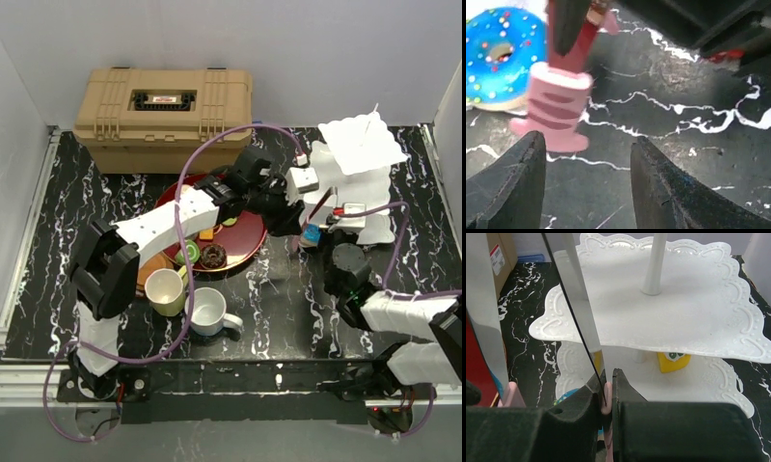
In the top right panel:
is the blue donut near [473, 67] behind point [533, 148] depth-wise yep
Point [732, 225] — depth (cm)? 8
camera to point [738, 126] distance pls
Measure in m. 0.32
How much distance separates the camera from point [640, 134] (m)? 0.30
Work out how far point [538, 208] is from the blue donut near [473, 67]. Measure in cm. 14
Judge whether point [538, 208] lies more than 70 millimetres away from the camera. yep
